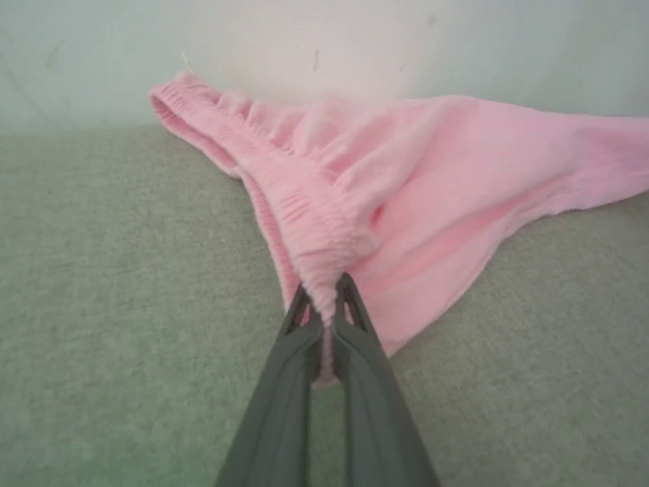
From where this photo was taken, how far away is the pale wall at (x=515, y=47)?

around 39.3 centimetres

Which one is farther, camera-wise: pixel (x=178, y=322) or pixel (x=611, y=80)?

pixel (x=611, y=80)

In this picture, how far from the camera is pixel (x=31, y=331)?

around 11.8 centimetres

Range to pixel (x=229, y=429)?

around 10.4 centimetres

